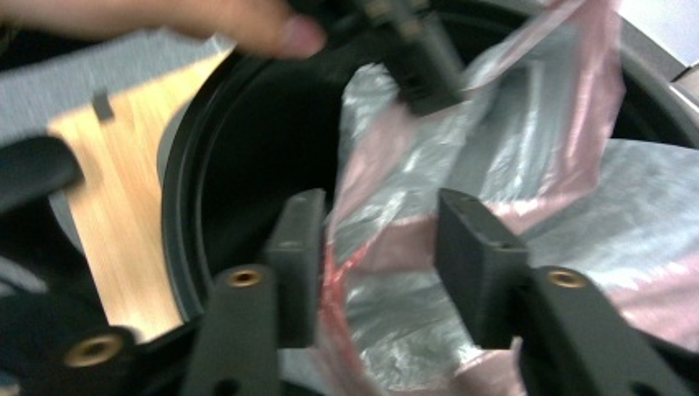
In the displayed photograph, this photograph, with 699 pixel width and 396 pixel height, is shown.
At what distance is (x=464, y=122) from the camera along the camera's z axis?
0.18 meters

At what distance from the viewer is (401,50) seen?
0.14 metres

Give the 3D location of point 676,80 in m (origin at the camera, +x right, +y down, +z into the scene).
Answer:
(1.306, -0.468, 1.420)

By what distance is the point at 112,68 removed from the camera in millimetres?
1388

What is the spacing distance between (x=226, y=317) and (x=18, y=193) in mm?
469

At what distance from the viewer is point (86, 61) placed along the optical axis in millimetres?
1401

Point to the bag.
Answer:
(396,223)

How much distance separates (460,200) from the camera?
0.10 meters

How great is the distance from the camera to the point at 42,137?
0.42 metres

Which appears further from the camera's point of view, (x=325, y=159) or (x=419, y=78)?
(x=325, y=159)

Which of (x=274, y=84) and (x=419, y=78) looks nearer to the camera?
(x=419, y=78)

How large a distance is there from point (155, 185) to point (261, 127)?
29.6 cm

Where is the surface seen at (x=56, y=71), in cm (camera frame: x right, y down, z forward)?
(-112.4, -48.4, 137.0)

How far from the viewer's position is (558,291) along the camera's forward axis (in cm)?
6.5

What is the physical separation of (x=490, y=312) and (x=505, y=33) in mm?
196

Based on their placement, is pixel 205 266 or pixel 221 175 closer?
pixel 205 266

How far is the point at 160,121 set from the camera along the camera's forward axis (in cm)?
47.9
